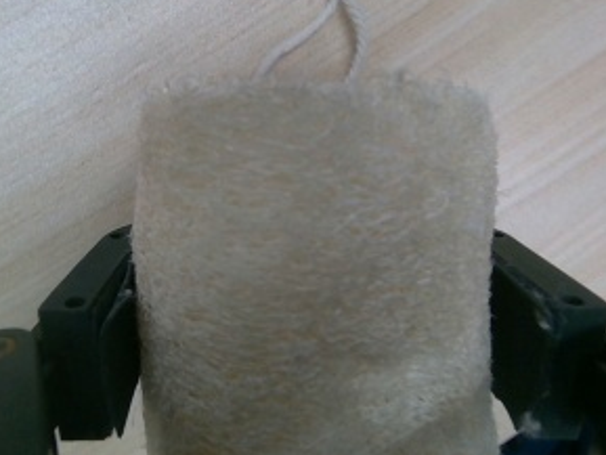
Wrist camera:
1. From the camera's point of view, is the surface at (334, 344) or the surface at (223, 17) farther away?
the surface at (223, 17)
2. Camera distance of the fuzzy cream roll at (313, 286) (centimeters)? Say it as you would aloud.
six centimetres
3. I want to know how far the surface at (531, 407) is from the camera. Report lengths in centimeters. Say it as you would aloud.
eight centimetres
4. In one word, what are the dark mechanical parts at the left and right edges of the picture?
Gripper
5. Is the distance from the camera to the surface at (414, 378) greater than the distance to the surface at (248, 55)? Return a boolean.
false
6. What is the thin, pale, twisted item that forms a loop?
It is a piece of cord.
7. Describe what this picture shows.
A fuzzy beige pad that looks like a loofah, with a looped cord at its top, sits between black gripper fingers above a pale wood-grain surface.
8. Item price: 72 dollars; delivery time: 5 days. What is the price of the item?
The item costs 72 dollars.
